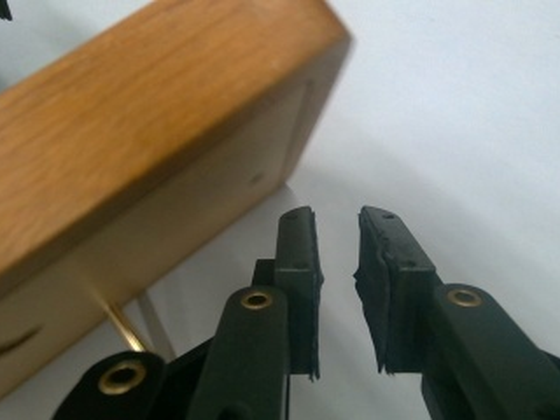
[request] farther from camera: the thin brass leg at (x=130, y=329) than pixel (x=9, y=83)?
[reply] No.
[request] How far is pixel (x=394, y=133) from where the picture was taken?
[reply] Around 0.178 meters.
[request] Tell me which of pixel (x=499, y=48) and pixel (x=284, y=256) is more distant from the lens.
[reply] Pixel (x=499, y=48).
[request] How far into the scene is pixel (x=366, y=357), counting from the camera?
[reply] Around 0.139 meters.
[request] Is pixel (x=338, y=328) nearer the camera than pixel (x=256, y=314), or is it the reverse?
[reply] Pixel (x=256, y=314).
